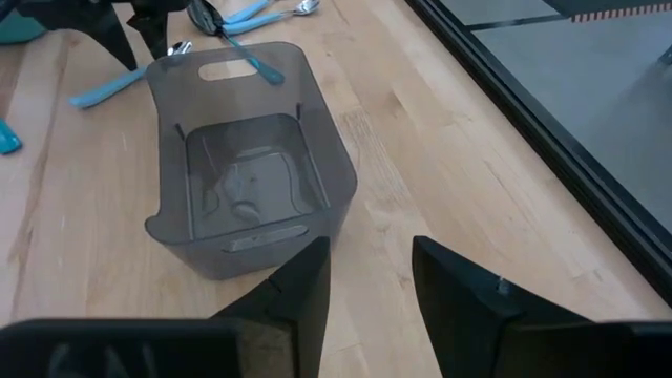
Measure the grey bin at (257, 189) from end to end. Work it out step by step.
Real size ≈ 14.8 cm
Endpoints: (159, 171), (345, 148)
Size in pixels = √((345 − 159)² + (171 − 148)²) = 187 px
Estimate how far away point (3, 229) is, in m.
0.283
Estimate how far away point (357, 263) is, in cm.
28.6
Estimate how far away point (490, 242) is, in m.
0.303
